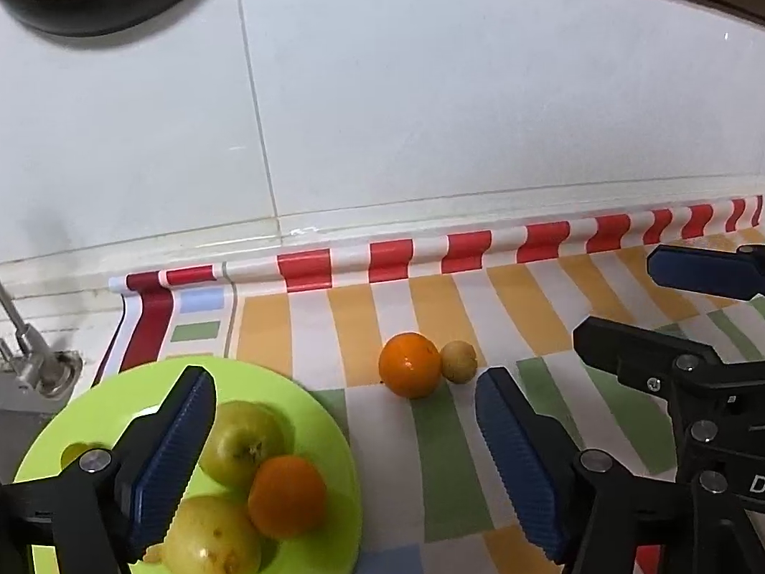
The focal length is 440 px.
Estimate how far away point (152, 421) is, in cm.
8.8
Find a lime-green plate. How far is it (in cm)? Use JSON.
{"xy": [320, 560], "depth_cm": 17.4}
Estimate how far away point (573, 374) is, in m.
0.268
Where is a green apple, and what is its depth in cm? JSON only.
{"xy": [244, 436], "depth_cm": 20.7}
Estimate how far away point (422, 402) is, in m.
0.269
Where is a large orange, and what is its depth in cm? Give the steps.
Pixel: (407, 361)
Opposite edges: (409, 333), (409, 397)
Size in the image = 397 - 333 = 64 px
Real size: about 4.0 cm
Distance = focal length * real size / size in the image = 440 * 4.0 / 64 = 27.5 cm
